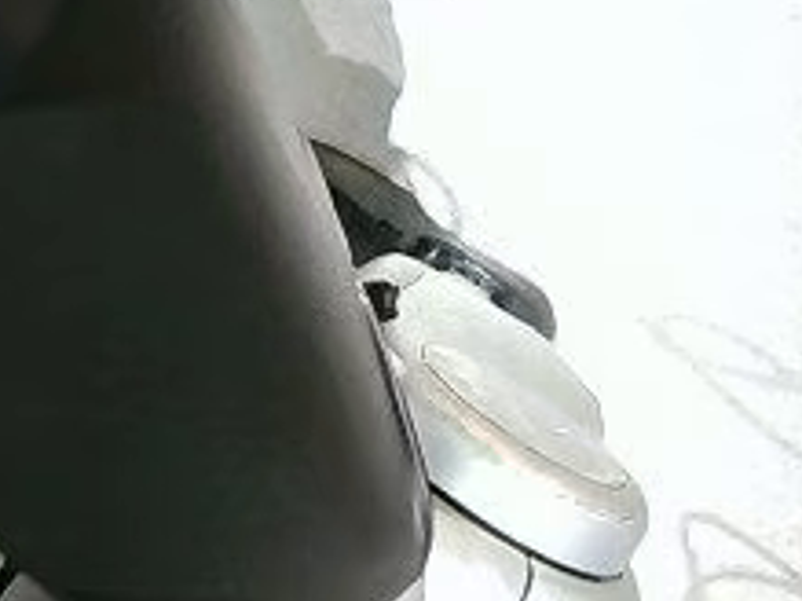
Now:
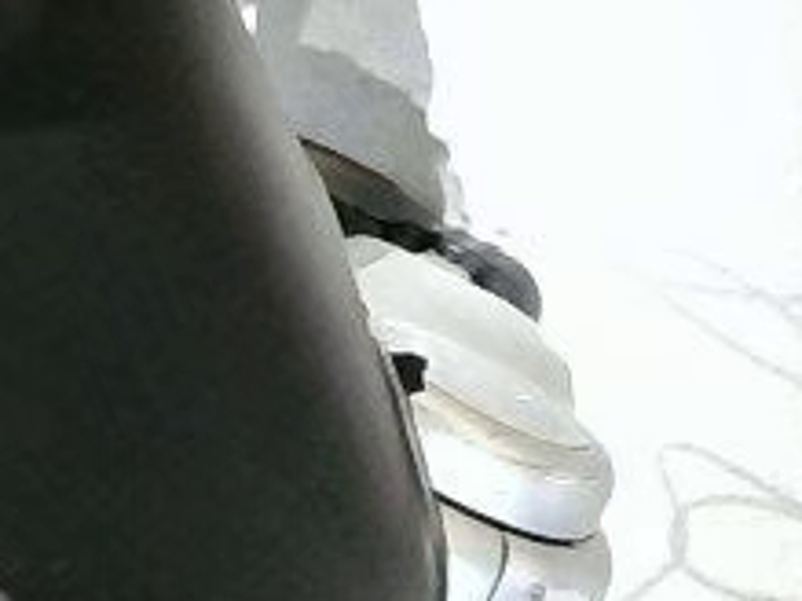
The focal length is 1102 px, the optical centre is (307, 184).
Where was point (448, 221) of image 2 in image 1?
[467, 241]
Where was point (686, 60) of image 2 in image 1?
[720, 109]
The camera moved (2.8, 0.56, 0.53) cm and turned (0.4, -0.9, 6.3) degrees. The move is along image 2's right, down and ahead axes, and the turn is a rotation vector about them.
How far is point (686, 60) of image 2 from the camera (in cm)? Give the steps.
Same point in image 1: (720, 109)
Lens distortion: small
With the camera's turn undone = (720, 109) rotated by (-0.4, 0.9, -6.3) degrees = (729, 70)
Disparity in x = 729 − 686 = 43 px
Pixels from centre = 729 − 307 = 422 px
Depth = (focal length × move right − pixels from centre × move ahead) / disparity = (1102 × 2.8 − 422 × 0.53) / 43 = (3085.6 − 223.66) / 43 = 2861.94 / 43 = 66.6 cm
